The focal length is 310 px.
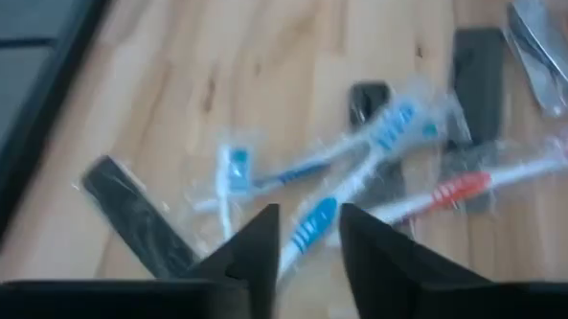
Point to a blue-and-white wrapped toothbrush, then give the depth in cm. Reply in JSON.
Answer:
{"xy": [315, 219], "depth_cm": 17.5}

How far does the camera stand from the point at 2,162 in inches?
9.73

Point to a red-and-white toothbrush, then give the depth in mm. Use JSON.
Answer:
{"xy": [457, 188], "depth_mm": 172}

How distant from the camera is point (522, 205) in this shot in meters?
0.162

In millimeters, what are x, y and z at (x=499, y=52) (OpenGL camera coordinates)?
(139, 69, -197)

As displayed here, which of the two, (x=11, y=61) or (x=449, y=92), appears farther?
(x=11, y=61)

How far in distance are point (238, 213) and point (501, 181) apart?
0.505 ft

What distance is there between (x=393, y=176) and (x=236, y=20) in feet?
0.621

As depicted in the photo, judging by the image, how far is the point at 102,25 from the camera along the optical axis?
311mm

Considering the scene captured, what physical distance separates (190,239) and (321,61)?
0.155m

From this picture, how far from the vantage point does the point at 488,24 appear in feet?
0.678

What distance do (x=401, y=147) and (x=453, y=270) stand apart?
0.420 feet

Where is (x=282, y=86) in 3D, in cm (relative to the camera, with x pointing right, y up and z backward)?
(-0.1, 5.4, -22.9)

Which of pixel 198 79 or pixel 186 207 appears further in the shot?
pixel 198 79

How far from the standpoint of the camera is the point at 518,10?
0.205m

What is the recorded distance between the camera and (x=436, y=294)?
0.051 metres

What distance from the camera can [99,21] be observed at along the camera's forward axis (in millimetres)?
313

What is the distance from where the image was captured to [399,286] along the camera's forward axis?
6.3cm

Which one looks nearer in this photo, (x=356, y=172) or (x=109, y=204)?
(x=356, y=172)
